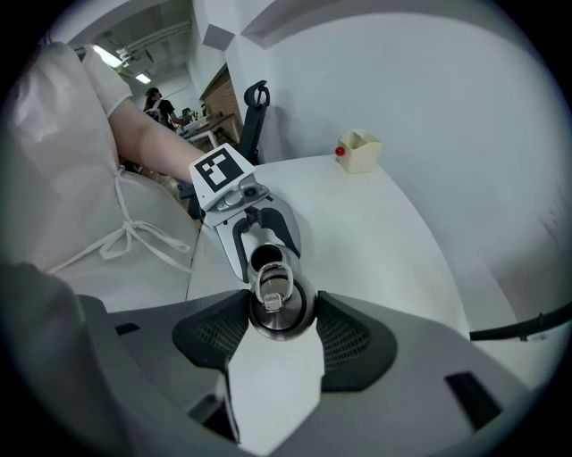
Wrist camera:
measured depth of the steel lid @ x=273, y=305 (inches): 2.5
camera depth of pixel x=253, y=186 (inches): 7.1
depth of pixel x=289, y=247 (inches): 7.9
pixel x=291, y=349 minus pixel x=263, y=308 depth (inches): 4.2
less depth (pixel x=273, y=350 vs pixel x=170, y=283): pixel x=273, y=350
pixel x=164, y=235 camera depth (inches): 8.2
